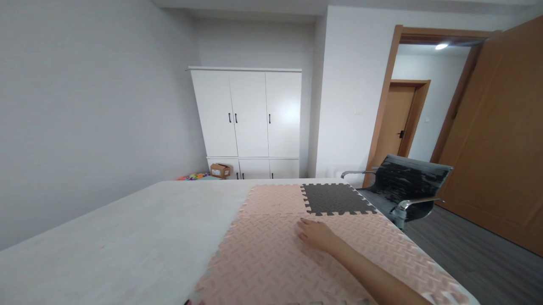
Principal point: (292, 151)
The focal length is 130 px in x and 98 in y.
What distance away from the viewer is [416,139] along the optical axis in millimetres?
3297

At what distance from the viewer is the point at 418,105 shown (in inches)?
113.24

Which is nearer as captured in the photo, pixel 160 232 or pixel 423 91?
pixel 160 232

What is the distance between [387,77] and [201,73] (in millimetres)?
1763

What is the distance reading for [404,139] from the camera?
11.024 ft

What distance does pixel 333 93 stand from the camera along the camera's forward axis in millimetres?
1257

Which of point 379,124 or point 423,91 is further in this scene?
point 423,91

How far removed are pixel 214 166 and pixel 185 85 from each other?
3.606 ft

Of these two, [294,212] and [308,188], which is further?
[308,188]

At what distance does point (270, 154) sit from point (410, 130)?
3.590m

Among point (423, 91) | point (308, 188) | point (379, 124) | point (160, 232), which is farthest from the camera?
point (423, 91)

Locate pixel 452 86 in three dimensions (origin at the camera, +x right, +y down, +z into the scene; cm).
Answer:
(377.4, -203.0, 312.6)

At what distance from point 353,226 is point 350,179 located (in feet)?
4.154

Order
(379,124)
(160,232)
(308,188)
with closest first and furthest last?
(160,232), (308,188), (379,124)

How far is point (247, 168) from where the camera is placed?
173.1cm

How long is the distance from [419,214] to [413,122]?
126.98 inches

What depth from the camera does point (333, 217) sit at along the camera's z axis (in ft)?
1.726

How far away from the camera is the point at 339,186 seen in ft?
2.674

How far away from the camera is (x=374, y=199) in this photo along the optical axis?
1.205m

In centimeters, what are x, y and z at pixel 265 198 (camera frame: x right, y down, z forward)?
(-14.7, 31.9, 66.6)

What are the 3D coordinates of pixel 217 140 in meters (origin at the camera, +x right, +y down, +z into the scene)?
(-0.909, -0.151, 1.560)

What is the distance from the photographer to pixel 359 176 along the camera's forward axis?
1667mm

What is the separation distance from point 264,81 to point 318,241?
1584 mm
